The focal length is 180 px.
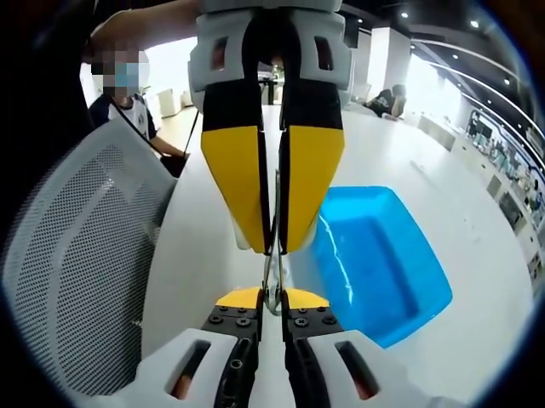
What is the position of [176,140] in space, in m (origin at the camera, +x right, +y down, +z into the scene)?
(-1.338, -0.922, 2.093)

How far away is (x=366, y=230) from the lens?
21.4 centimetres

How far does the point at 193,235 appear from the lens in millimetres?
204

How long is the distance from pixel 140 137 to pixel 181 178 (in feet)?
0.353

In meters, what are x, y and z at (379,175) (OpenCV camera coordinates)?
(0.214, -0.066, 0.319)

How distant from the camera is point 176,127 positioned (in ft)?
8.179

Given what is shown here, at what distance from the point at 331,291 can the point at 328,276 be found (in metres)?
0.016

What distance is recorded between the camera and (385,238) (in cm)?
20.1

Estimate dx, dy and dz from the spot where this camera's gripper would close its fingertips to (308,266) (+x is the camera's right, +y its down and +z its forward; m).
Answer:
(0.033, 0.001, 0.057)

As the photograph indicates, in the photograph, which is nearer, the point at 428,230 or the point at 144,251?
the point at 144,251

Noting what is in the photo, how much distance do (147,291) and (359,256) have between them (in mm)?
243

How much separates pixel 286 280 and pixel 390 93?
2399 mm

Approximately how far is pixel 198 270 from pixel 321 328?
0.149 m

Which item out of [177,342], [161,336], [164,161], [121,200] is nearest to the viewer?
[177,342]

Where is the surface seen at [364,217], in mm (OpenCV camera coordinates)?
(123, 13, 223)

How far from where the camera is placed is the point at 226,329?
61 millimetres

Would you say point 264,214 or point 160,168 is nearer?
point 264,214

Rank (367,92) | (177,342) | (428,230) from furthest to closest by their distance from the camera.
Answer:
(367,92)
(428,230)
(177,342)

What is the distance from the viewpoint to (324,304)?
82mm

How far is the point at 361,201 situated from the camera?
20.6 centimetres

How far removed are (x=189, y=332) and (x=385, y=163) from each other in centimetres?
45.4

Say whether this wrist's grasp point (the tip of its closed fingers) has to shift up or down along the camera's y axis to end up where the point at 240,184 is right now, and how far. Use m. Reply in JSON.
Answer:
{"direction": "up", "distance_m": 0.070}

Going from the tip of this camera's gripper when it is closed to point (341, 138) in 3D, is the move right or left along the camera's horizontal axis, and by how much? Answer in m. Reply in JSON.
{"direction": "right", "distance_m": 0.020}

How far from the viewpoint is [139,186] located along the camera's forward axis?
0.207 metres

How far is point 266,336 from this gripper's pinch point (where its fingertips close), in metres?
0.053

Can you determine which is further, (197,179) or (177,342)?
(197,179)

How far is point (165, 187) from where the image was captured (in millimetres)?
259
